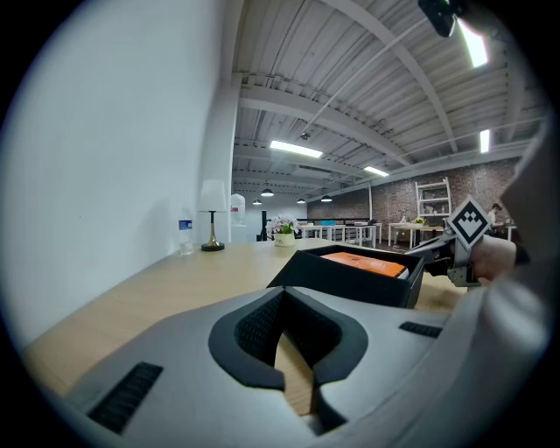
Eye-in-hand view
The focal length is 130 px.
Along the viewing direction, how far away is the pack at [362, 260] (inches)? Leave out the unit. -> 7.8
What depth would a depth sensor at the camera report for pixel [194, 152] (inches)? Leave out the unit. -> 31.6
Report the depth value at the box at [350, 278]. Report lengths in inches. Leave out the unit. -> 5.7
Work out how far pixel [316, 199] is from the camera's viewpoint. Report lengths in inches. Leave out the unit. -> 189.9
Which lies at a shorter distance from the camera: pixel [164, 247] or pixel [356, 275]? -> pixel [356, 275]
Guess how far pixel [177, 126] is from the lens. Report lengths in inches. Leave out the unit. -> 18.7
